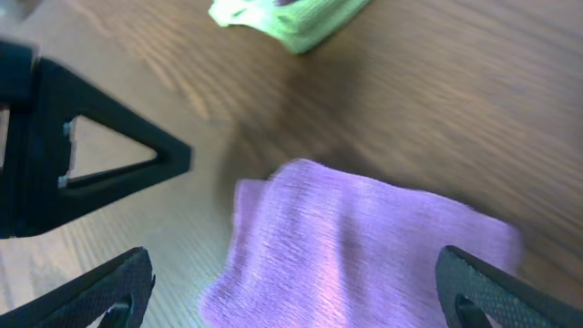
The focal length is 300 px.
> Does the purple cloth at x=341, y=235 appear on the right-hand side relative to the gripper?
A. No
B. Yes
B
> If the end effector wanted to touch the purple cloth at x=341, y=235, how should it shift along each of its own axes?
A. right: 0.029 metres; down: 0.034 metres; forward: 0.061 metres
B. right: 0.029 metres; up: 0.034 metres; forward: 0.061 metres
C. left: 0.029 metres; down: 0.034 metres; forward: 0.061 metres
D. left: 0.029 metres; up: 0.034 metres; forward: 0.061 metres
A
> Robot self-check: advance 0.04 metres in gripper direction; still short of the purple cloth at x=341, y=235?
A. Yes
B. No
A
